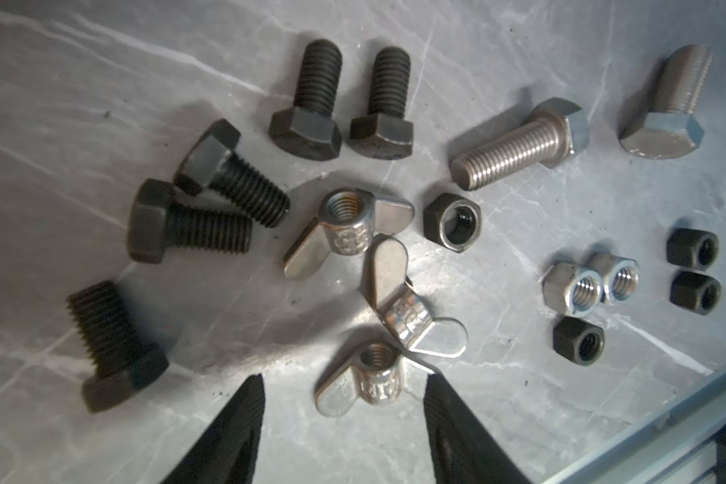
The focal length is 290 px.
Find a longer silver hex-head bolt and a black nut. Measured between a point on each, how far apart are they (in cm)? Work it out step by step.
Longer silver hex-head bolt: pixel (552, 136), depth: about 11.6 cm
Black nut: pixel (578, 337), depth: about 14.7 cm
Difference across the image: about 9.3 cm
Depth difference = 14.7 - 11.6 = 3.1 cm
Straight-line distance = sqrt(difference across the image^2 + depth difference^2) = sqrt(9.3^2 + 3.1^2) = 9.8 cm
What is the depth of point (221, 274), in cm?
11.0
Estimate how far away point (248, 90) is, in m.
0.10
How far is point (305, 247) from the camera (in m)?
0.10
